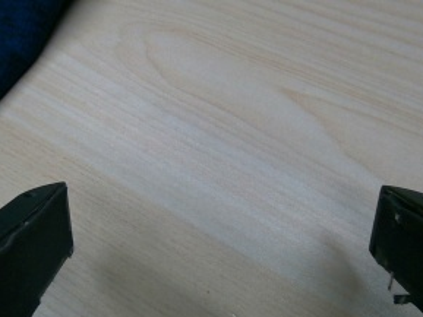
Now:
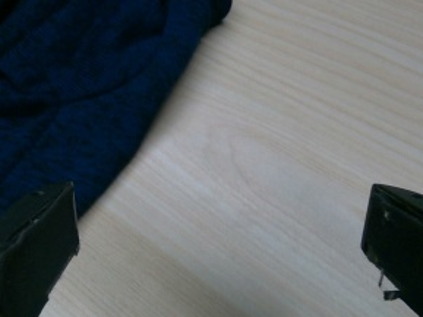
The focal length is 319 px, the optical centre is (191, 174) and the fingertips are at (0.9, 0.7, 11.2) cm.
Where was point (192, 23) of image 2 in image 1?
out of view
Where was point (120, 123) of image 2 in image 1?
[12, 20]
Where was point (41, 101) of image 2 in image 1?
out of view
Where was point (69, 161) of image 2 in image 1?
out of view
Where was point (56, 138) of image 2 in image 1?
out of view
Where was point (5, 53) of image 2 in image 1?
out of view
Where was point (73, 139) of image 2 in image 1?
out of view
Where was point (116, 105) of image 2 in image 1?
[5, 2]
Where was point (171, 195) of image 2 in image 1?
[77, 95]
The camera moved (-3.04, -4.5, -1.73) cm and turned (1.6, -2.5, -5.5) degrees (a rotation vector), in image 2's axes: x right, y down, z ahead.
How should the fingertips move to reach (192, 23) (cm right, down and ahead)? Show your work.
Same point in image 1: out of view, so can't triangulate
Depth by eye ≈ 18.4 cm
Right of the camera = (x − centre x) × depth / focal length = (192 − 191) × 18.4 / 319 = 0.1 cm
Down from the camera = (y − centre y) × depth / focal length = (23 − 174) × 18.4 / 319 = -8.7 cm
From the fingertips = (right, down, depth) − fingertips = (0.1, -8.7, 18.4) − (0.9, 0.7, 11.2) = (-0.8, -9.4, 7.2) cm
Between the fingers? no
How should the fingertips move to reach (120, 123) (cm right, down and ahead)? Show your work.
Same point in image 1: (12, 20)
Lens distortion: small
With the camera's turn undone = (12, 20) rotated by (-1.6, 2.5, 5.5) degrees = (47, 19)
Disparity in y = 19 − 123 = -104 px
Pixels from centre = 19 − 174 = -155 px
Depth = (focal length × move down − pixels from centre × move ahead) / disparity = (319 × (-4.5) − (-155) × (-1.73)) / (-104) = (-1435.5 − 268.15) / (-104) = -1703.65 / (-104) = 16.4 cm
Right of the camera = (x − centre x) × depth / focal length = (120 − 191) × 16.4 / 319 = -3.7 cm
Down from the camera = (y − centre y) × depth / focal length = (123 − 174) × 16.4 / 319 = -2.6 cm
From the fingertips = (right, down, depth) − fingertips = (-3.7, -2.6, 16.4) − (0.9, 0.7, 11.2) = (-4.6, -3.3, 5.2) cm
Between the fingers? no
